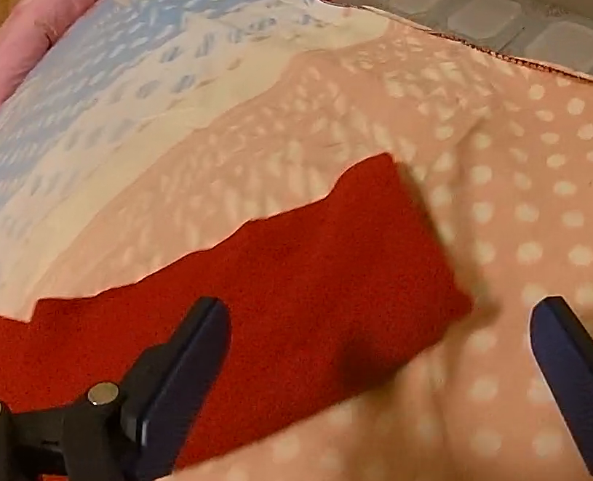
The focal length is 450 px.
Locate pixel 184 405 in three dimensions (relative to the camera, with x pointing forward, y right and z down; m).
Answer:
(0.091, -0.025, 0.036)

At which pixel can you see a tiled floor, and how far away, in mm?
[591,37], 879 mm

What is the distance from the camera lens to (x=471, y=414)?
13.1 centimetres

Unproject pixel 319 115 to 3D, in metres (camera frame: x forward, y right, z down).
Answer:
(0.265, 0.013, -0.075)

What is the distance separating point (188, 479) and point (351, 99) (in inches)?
8.87

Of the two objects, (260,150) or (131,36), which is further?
(131,36)

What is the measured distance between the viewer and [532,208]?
0.159 metres

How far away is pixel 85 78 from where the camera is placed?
59.3 cm

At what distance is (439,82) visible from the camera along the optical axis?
236 mm

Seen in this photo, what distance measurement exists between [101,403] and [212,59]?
0.363 meters

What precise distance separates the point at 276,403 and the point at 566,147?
163 millimetres

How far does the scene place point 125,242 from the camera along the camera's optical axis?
298mm

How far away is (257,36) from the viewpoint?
37.4cm

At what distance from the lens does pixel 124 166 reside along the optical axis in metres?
0.359

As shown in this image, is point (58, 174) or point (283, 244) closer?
point (283, 244)

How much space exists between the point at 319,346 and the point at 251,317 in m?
0.041

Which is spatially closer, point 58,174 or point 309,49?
point 309,49

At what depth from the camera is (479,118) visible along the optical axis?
202 millimetres
